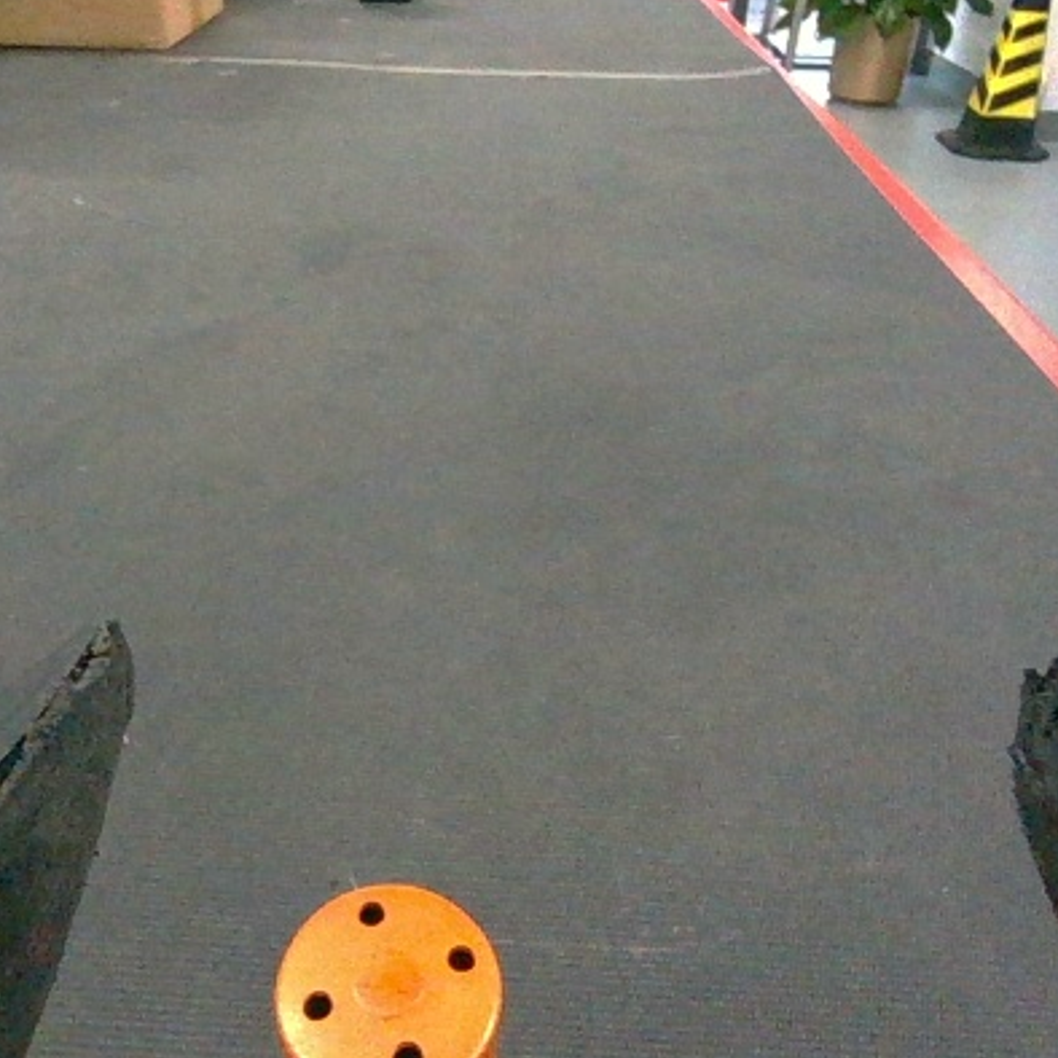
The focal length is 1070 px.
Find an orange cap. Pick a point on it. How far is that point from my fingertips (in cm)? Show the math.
Where the fingertips would meet: pixel (521, 685), depth: about 10.1 cm
Orange cap: pixel (390, 976), depth: about 22.0 cm
Forward = object depth - fingertip depth = 22.0 - 10.1 = 11.9 cm
Right of the fingertips: about -1.6 cm
Down from the fingertips: about 8.7 cm
Straight-line distance = sqrt(forward^2 + right^2 + down^2) = sqrt(11.9^2 + (-1.6)^2 + 8.7^2) = 14.8 cm
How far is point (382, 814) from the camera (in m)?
0.35
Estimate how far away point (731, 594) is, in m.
0.45
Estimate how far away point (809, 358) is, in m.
0.65
